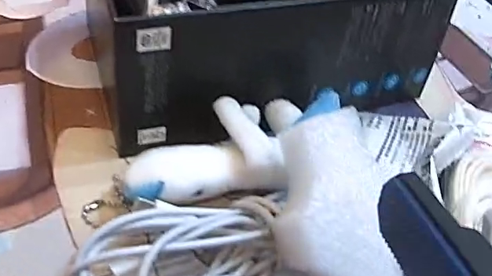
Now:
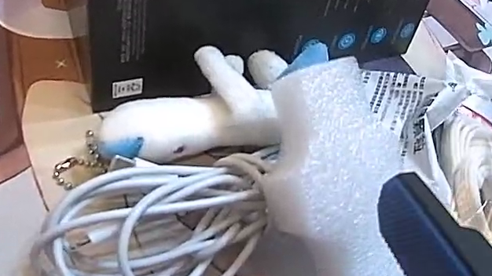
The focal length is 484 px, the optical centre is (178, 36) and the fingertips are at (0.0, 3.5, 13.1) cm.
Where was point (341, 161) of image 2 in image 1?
[343, 201]
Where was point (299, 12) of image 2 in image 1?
[314, 62]
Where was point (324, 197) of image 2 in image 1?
[329, 235]
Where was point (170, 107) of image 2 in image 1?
[190, 154]
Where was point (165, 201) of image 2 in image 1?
[183, 238]
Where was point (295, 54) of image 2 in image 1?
[309, 102]
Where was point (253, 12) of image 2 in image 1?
[270, 63]
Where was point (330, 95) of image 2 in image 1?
[332, 142]
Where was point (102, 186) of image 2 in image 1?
[126, 224]
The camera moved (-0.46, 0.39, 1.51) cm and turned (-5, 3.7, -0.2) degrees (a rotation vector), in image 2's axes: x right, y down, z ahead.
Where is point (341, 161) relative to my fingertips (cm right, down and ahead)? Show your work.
Match in image 1: (343, 201)
Lens distortion: too large to triangulate
Depth ~ 12.7 cm
Right of the camera ~ 4.6 cm
Down from the camera ~ 3.5 cm
From the fingertips = (right, down, depth) - fingertips = (4.6, 3.5, 12.7) - (0.0, 3.5, 13.1) = (4.6, 0.0, -0.4) cm
Between the fingers? maybe
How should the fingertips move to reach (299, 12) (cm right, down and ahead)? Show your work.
Match in image 1: (314, 62)
Lens distortion: too large to triangulate
Depth ~ 20.6 cm
Right of the camera ~ 5.3 cm
Down from the camera ~ -1.0 cm
From the fingertips = (right, down, depth) - fingertips = (5.3, -1.0, 20.6) - (0.0, 3.5, 13.1) = (5.3, -4.5, 7.5) cm
Between the fingers? no
